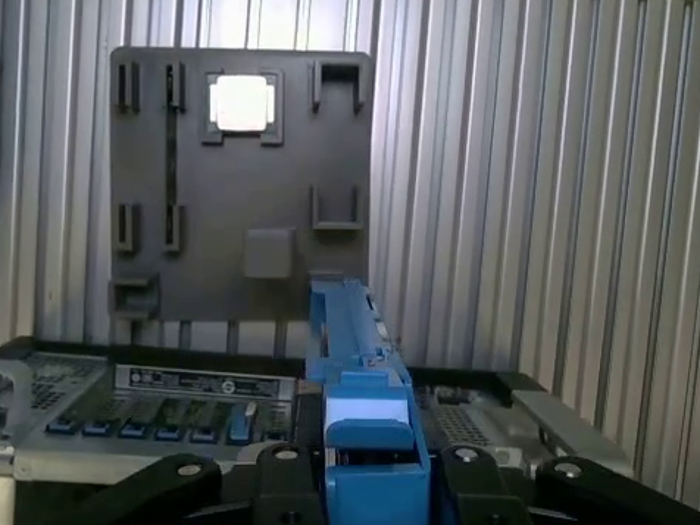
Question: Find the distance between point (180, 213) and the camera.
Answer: 18in

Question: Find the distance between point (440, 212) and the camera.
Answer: 19in

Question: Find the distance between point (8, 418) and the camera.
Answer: 13in

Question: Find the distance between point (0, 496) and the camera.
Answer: 12in

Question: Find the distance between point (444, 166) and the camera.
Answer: 19in

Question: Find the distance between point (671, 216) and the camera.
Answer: 20in

